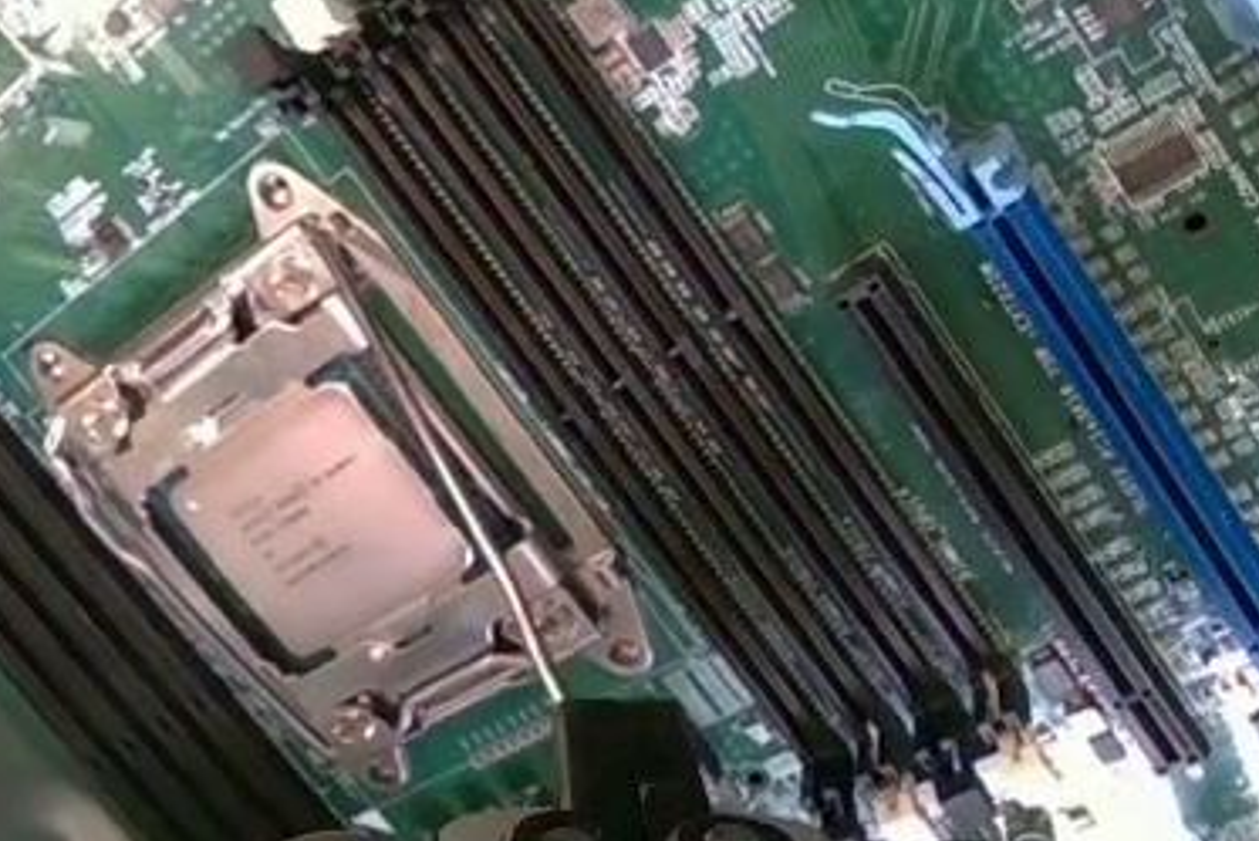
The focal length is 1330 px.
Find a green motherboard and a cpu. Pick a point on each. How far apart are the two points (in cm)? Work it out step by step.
Green motherboard: at (48, 130), depth ≈ 21.5 cm
Cpu: at (325, 531), depth ≈ 22.1 cm
Gap across the image ≈ 7.9 cm
Depth gap = 22.1 - 21.5 = 0.6 cm
Total distance = sqrt(gap across the image^2 + depth gap^2) = sqrt(7.9^2 + 0.6^2) = 7.9 cm
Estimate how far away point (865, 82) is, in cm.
18.1
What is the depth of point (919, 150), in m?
0.17
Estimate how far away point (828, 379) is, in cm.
19.8
